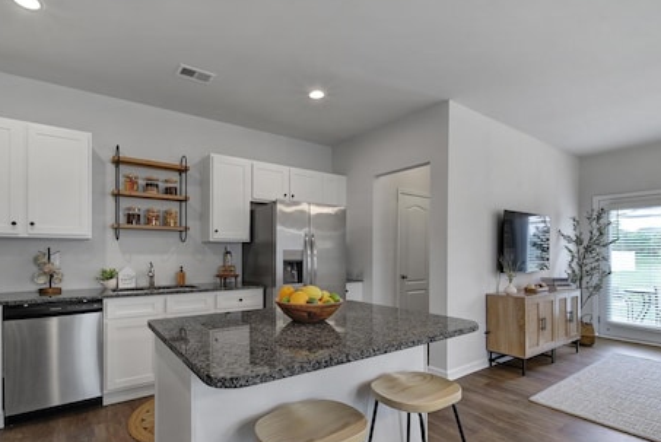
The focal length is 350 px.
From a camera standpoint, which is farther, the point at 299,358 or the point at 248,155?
the point at 248,155

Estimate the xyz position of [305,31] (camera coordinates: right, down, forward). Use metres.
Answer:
(-0.19, -1.27, 2.54)

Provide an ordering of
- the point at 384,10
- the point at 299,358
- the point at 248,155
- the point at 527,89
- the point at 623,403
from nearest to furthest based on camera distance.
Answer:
the point at 299,358, the point at 384,10, the point at 623,403, the point at 527,89, the point at 248,155

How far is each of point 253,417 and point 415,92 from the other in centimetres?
317

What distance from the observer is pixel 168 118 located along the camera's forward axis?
3663 millimetres

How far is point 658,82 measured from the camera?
140 inches

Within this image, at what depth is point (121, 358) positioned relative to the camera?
103 inches

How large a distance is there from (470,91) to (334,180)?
1.77 meters

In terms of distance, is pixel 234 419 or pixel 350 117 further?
pixel 350 117

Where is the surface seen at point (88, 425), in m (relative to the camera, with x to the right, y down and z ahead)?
(-1.77, 1.48, 2.25)

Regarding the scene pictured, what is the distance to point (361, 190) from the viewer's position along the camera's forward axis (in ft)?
15.2

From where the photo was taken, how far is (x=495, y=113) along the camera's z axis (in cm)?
412

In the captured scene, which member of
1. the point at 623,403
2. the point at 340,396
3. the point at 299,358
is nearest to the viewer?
the point at 299,358

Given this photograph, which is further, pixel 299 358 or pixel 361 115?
pixel 361 115

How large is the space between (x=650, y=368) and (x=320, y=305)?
14.5ft

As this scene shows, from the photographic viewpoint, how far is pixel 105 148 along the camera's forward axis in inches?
128

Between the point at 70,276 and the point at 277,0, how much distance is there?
2808mm

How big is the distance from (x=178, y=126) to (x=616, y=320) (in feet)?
21.5

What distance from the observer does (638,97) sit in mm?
3871

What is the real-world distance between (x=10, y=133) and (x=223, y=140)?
1.96m

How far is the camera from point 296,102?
3.65m

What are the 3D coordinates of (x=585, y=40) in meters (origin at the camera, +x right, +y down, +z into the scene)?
(1.75, -1.24, 2.84)

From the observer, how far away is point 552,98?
3.82 metres
